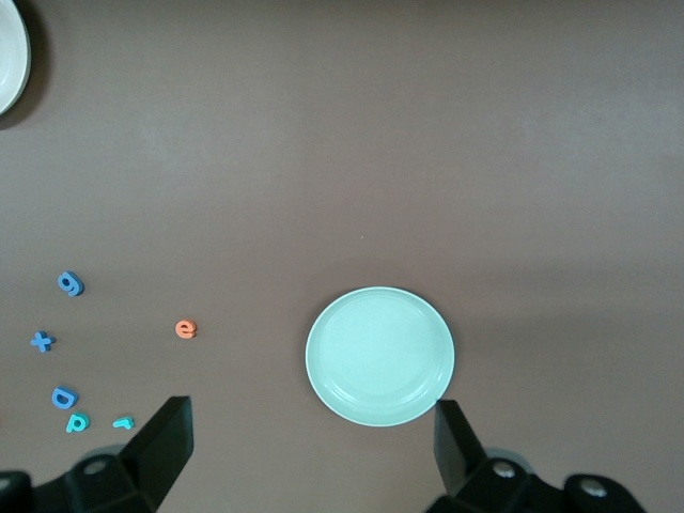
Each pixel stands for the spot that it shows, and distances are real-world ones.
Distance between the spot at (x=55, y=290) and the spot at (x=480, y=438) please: Roughly 64.0cm
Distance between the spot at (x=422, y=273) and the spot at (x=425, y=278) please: Roughly 0.9cm
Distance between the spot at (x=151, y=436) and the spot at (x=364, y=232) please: Roughly 44.2cm
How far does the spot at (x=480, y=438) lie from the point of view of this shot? Roughly 58.9cm
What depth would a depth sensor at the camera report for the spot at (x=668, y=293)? Roughly 54.1cm
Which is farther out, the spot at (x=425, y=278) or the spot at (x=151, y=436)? The spot at (x=425, y=278)
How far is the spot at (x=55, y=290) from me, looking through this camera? Roughly 57.9cm
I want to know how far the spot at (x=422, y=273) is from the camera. Roughly 55.1cm
